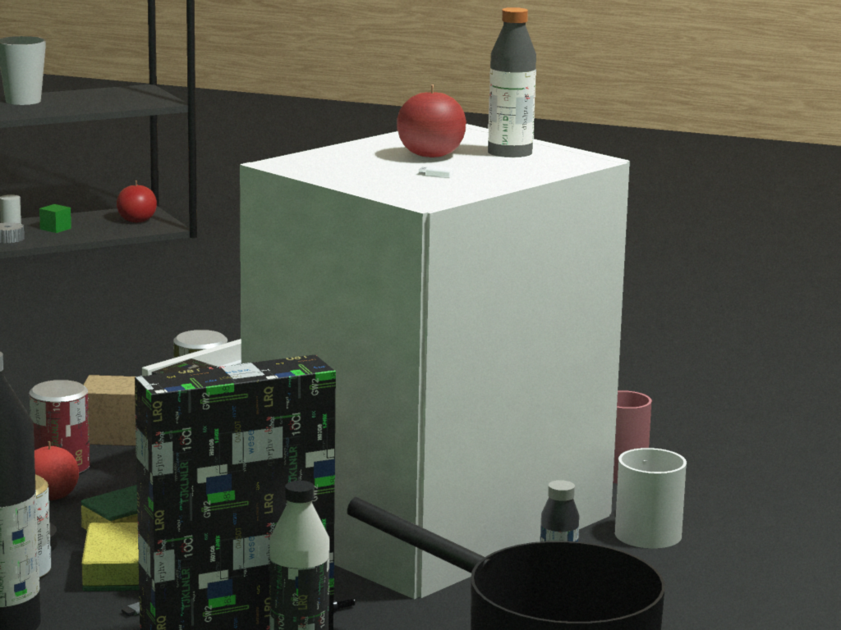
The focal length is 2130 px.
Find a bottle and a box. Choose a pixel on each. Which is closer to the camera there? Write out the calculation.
Bottle: at (512, 88), depth ≈ 249.9 cm
Box: at (111, 410), depth ≈ 282.9 cm
Comparison: 249.9 < 282.9
Answer: bottle
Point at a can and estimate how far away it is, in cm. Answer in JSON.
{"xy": [62, 418], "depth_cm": 270.4}
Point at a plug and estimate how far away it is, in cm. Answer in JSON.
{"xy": [437, 171], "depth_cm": 242.4}
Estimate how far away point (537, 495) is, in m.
2.532
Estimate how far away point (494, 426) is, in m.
2.442
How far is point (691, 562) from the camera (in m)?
2.523
